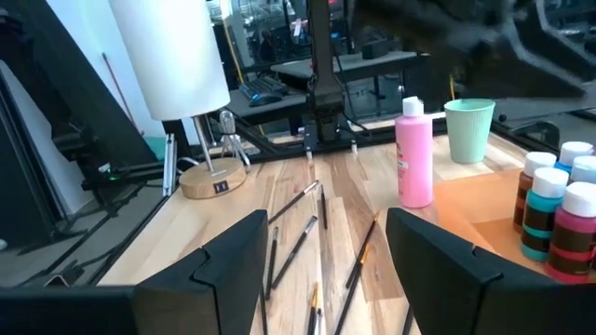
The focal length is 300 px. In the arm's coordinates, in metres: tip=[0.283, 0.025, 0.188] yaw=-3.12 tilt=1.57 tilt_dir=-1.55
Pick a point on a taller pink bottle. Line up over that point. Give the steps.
Taller pink bottle: at (414, 122)
Going straight down, the gripper lands: below the image
Offset right in the image ≈ 0.132 m
Offset up in the image ≈ 0.307 m
Image right, in the arm's axes = (cos(yaw), sin(yaw)) = (cos(-3.12), sin(-3.12)) = (-1.000, -0.022)
Image up, in the arm's axes = (-sin(yaw), cos(yaw)) = (0.022, -1.000)
Move = offset right × image right + offset up × image up = 0.132 × (-1.000, -0.022) + 0.307 × (0.022, -1.000) = (-0.125, -0.310) m
New position = tip + move = (0.283, 0.025) + (-0.125, -0.310) = (0.158, -0.285) m
Distance to move = √((-0.125)² + (-0.310)²) = 0.334 m
Lined up before the move (within 0.02 m)? 0.334 ≥ 0.02, so no
